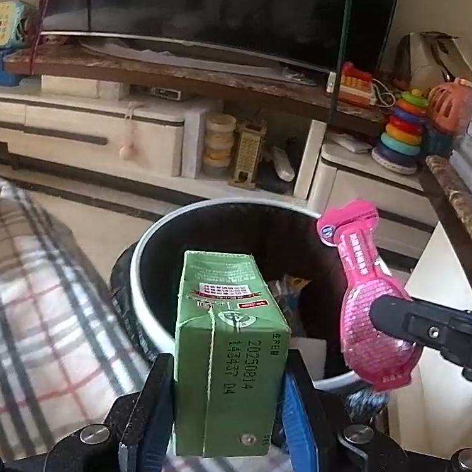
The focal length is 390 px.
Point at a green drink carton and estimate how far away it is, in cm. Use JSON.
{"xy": [228, 354], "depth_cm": 10.0}
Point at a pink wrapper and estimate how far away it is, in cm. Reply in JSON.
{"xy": [361, 318], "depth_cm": 18.8}
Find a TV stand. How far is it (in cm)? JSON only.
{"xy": [92, 134], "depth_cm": 113.5}
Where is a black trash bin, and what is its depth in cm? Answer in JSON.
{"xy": [180, 235], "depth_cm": 32.1}
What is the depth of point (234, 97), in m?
1.004
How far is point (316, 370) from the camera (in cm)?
29.5
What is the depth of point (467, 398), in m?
0.520
